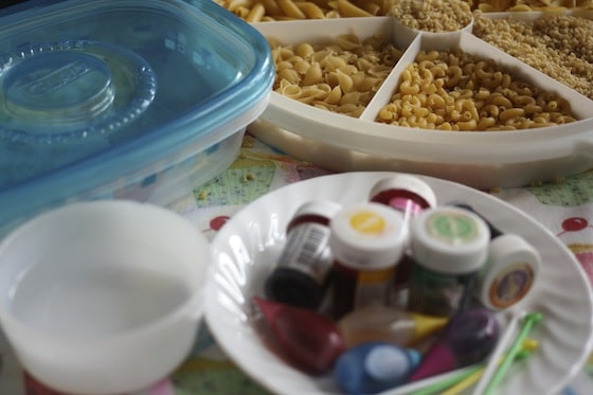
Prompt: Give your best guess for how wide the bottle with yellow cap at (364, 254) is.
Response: 31 mm

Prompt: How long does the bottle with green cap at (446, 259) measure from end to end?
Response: 49 mm

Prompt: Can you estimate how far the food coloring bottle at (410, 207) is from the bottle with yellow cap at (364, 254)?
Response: 59 mm

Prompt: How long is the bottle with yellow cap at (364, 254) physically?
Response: 54 mm

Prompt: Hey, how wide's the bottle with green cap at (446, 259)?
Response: 32 mm

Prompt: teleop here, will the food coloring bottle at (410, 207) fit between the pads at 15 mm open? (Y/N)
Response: N

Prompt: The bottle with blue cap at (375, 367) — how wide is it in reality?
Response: 22 mm

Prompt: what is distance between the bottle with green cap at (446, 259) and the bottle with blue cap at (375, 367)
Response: 56 mm

